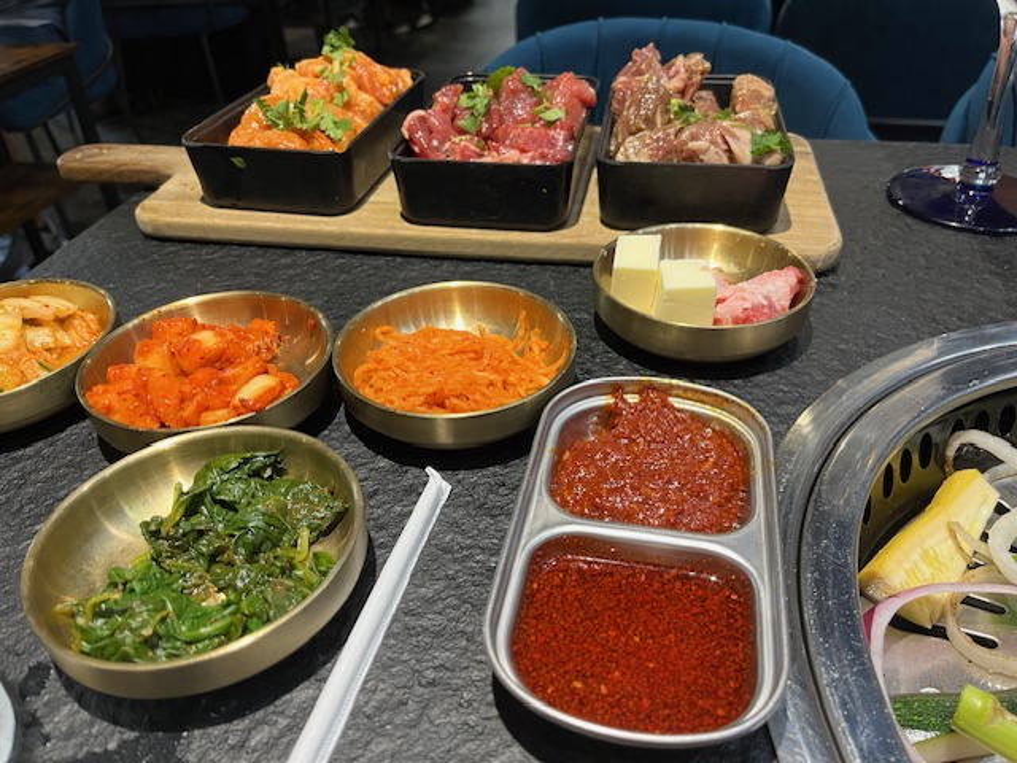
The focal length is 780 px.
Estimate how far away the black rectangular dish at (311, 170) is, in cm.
52.8
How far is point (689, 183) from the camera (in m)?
0.48
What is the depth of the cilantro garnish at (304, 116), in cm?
53.8
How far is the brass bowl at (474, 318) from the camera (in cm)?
40.2
